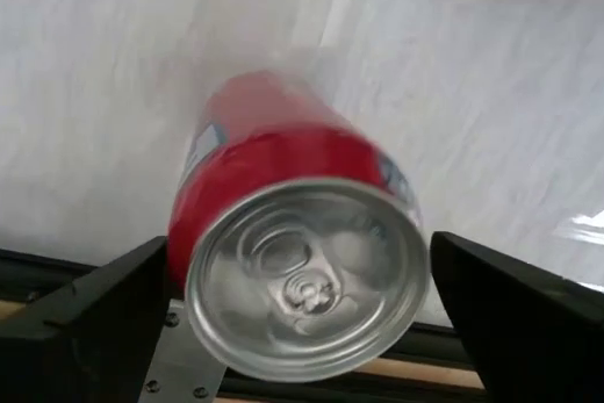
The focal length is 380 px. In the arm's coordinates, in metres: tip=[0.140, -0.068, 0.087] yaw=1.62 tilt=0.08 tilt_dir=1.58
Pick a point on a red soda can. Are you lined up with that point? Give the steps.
Red soda can: pixel (299, 265)
Spot straight below the gripper: (302, 258)
Offset right in the picture ≈ -0.003 m
Offset up in the picture ≈ 0.005 m
Picture right, in the arm's axes = (cos(yaw), sin(yaw)) = (cos(1.62), sin(1.62)) = (-0.049, 0.999)
Picture up, in the arm's axes = (-sin(yaw), cos(yaw)) = (-0.999, -0.049)
Move = offset right * picture right + offset up * picture up = -0.003 * (-0.049, 0.999) + 0.005 * (-0.999, -0.049) = (-0.005, -0.003) m
New position = tip + move = (0.140, -0.068) + (-0.005, -0.003) = (0.135, -0.071) m
Length of the move = sqrt((-0.005)^2 + (-0.003)^2) = 0.006 m
Lined up (within 0.02 m)? 0.006 < 0.02, so yes
